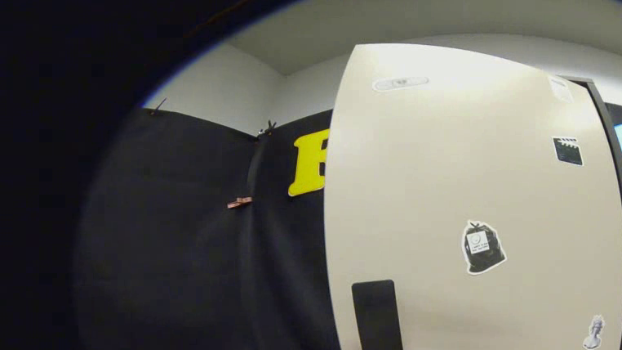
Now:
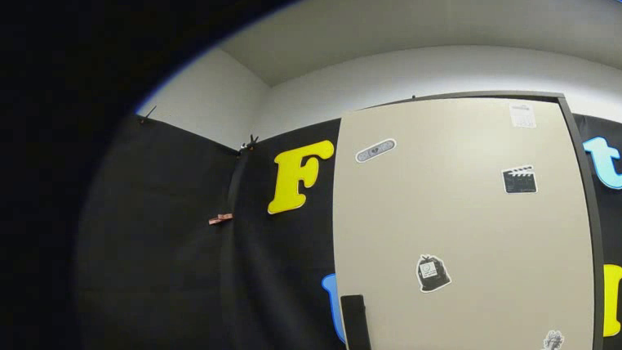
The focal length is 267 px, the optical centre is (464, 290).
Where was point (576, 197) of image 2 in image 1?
[612, 178]
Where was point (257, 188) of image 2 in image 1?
[277, 171]
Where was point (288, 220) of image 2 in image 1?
[308, 201]
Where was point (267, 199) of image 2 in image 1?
[287, 182]
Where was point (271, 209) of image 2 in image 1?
[291, 192]
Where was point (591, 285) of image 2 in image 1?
out of view
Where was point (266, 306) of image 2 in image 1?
[286, 289]
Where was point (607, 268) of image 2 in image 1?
out of view
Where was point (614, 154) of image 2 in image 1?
out of view
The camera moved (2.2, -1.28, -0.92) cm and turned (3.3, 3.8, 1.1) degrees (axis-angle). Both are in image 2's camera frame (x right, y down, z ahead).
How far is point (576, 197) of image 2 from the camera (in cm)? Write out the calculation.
Same point in image 1: (612, 178)
Lens distortion: too large to triangulate
Depth ≈ 32.0 cm
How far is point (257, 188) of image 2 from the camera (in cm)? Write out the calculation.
Same point in image 1: (277, 171)
Lens distortion: too large to triangulate
Depth ≈ 75.0 cm
